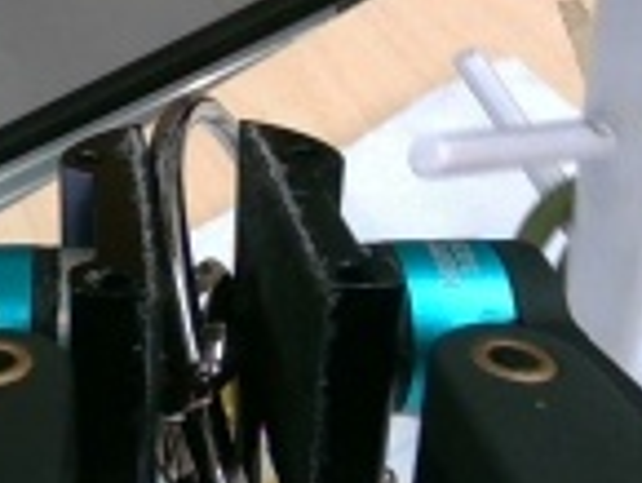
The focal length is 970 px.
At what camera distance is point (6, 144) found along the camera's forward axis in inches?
53.89

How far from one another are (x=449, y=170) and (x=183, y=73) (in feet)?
4.169

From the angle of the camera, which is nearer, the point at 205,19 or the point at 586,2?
the point at 586,2

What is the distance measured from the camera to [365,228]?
0.434 meters

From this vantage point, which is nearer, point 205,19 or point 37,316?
point 37,316

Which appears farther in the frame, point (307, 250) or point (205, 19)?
point (205, 19)

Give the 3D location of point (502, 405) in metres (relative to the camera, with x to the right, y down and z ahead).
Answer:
(0.012, 0.011, 0.070)

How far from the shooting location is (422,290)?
0.084 m

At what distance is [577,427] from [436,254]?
2.2cm

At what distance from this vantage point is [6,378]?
6.6 centimetres

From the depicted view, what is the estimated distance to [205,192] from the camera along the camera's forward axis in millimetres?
473

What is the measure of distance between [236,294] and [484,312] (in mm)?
29

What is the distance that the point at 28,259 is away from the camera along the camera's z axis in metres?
0.085

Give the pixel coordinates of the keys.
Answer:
(183,192)

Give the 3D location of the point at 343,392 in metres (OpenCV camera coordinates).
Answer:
(0.001, 0.012, 0.083)

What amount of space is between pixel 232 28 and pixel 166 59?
0.110m

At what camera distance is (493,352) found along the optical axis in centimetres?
7.7

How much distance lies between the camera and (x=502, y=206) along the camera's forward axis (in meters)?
0.430
